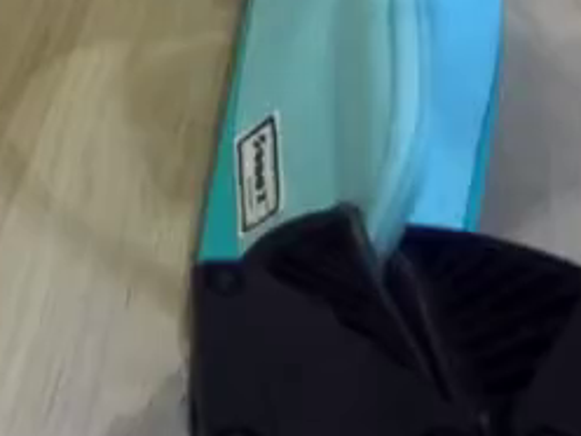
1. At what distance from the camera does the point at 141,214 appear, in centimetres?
27.6 cm.
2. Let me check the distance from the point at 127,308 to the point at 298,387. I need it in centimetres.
15.0 cm.
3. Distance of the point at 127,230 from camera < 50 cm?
Yes.
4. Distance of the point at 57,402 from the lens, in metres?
0.239 m.
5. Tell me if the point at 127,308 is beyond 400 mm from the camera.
No.
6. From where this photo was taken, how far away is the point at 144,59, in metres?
0.309 m.
